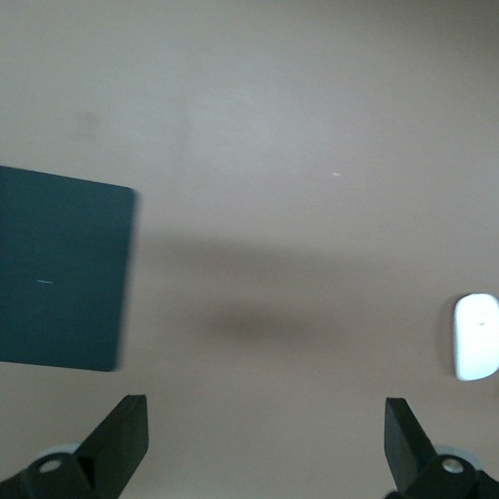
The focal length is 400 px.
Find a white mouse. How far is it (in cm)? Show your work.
Position in the image: (477, 316)
Endpoints: (479, 293), (479, 378)
Span in the image = 378 - 293 = 85 px
Physical span: about 10.7 cm
Distance from the camera = focal length * physical span / span in the image = 400 * 10.7 / 85 = 50.4 cm
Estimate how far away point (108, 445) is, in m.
0.120
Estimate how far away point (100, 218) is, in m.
0.418
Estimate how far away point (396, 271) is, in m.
0.475
